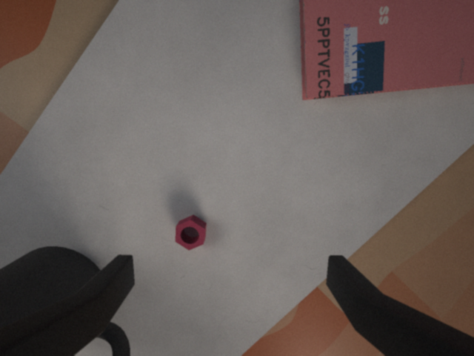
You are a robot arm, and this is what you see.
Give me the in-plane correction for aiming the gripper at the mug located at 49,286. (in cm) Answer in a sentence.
Getting the TCP in line with the mug located at 49,286 takes 10.8 centimetres to the left and 3.0 centimetres down.
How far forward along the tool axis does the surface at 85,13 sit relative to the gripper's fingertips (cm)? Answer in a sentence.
In the gripper's forward direction, the gap from the tips to the surface at 85,13 measures 6.5 centimetres.
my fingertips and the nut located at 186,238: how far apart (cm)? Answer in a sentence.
The Euclidean distance from the gripper fingertips to the nut located at 186,238 is 6.9 centimetres.
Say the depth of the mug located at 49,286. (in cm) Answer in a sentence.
The camera's distance to the mug located at 49,286 comes out to 13.7 centimetres.
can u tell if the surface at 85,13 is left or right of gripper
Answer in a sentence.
The side of the gripper that the surface at 85,13 is on is the left.
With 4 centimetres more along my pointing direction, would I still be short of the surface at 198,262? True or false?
True
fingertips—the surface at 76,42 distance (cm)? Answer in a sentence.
From the end effector fingertips to the surface at 76,42 it is 16.3 centimetres.
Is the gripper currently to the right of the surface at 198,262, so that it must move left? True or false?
True
